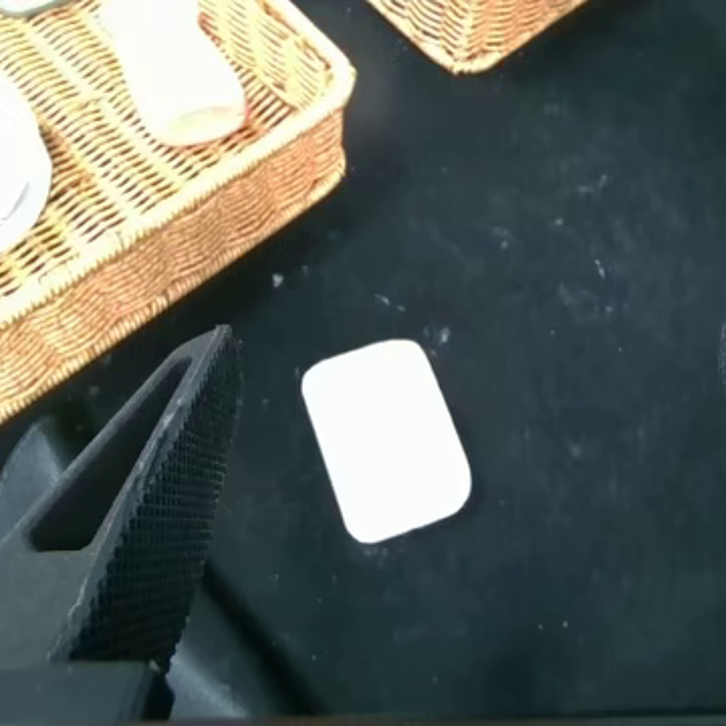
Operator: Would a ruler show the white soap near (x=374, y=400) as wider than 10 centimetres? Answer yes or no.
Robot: No
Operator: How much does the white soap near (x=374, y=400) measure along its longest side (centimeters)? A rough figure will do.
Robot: Approximately 9 centimetres
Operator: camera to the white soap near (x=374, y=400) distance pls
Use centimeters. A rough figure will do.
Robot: Approximately 30 centimetres
